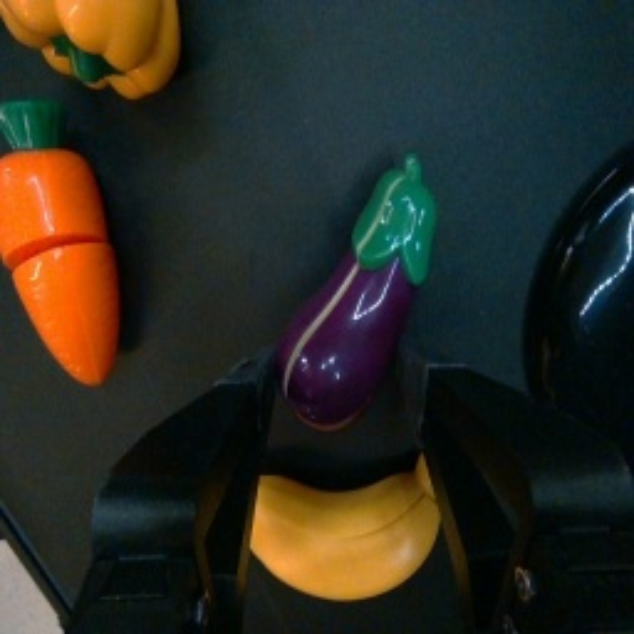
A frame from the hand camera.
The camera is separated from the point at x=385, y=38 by 14.8 centimetres.
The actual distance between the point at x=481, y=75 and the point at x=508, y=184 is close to 3.3 centimetres.
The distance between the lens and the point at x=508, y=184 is 15.3 centimetres.
